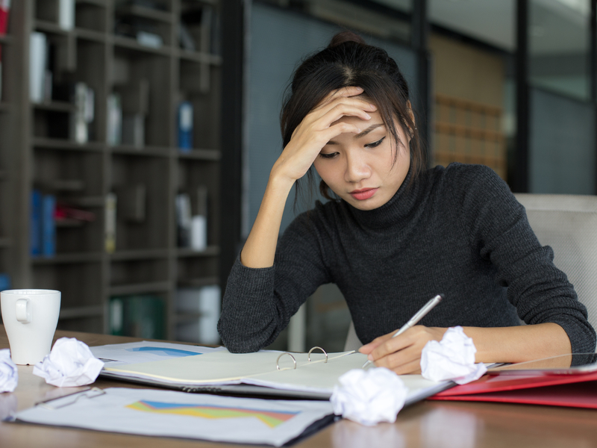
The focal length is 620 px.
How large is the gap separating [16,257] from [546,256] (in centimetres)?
263

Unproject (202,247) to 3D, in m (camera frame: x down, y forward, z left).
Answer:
(0.15, 3.82, 0.59)

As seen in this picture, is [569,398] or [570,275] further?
[570,275]

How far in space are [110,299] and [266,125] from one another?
1.99 metres

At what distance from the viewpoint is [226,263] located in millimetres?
1767

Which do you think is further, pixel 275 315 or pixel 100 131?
pixel 100 131

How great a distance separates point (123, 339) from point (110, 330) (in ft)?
8.30

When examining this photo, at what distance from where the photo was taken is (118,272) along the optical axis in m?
3.71

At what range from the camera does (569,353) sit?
86 cm

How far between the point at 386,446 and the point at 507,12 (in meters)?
6.40

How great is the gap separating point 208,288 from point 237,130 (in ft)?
7.19

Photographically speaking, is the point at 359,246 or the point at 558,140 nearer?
the point at 359,246

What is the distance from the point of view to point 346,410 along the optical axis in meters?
0.56

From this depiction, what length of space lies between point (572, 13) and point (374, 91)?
3786mm

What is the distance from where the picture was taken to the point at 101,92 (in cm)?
325

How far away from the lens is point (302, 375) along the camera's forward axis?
71 centimetres

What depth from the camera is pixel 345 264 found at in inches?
49.5

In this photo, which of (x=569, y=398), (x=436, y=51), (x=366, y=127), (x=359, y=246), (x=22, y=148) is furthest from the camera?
(x=436, y=51)

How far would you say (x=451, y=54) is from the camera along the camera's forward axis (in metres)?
7.42

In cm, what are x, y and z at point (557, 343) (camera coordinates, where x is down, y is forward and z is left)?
(16, 85, -36)

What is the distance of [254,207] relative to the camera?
73.0 inches

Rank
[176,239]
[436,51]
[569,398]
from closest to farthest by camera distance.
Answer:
1. [569,398]
2. [176,239]
3. [436,51]

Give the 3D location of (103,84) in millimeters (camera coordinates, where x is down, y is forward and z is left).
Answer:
(-734, 3244, 1029)
